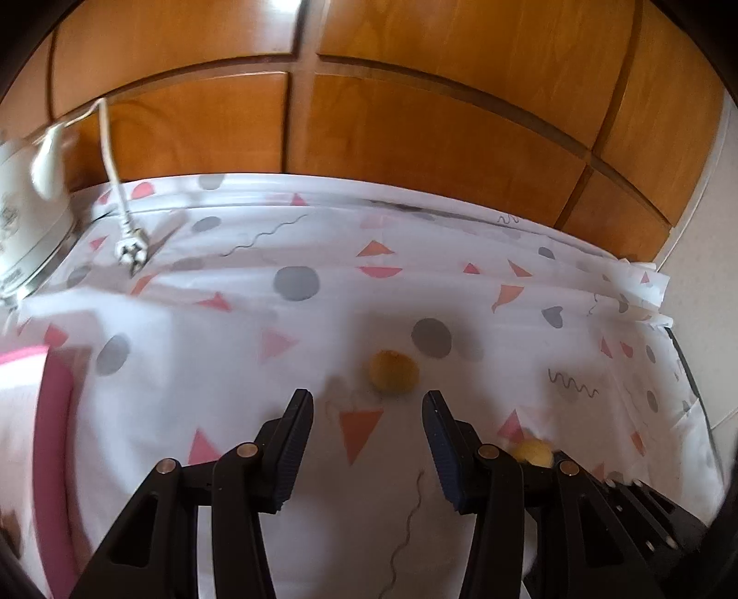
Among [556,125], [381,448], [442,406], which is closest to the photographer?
[442,406]

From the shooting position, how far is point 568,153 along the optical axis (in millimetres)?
256

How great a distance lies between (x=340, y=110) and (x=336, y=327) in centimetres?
22.6

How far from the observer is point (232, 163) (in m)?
0.259

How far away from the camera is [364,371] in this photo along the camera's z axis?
6.70 inches

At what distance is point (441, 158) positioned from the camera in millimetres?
278

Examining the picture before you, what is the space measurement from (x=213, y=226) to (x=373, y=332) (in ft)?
0.606

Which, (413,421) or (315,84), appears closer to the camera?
(413,421)

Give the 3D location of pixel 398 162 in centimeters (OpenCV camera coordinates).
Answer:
(3.7, -17.8, 28.1)

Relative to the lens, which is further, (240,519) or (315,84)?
(315,84)

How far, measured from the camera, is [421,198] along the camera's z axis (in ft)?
0.956

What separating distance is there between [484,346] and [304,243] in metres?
0.166

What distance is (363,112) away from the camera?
0.235 metres

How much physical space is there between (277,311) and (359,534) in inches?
5.61

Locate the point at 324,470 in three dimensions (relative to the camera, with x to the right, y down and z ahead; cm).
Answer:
(-2.1, 7.5, 12.8)

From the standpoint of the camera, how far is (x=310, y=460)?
0.129 metres

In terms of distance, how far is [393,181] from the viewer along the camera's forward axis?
30.0cm

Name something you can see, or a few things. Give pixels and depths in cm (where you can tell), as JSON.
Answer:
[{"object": "pink tray", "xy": [51, 415]}, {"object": "tan round fruit", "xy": [393, 371], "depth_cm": 15.4}]
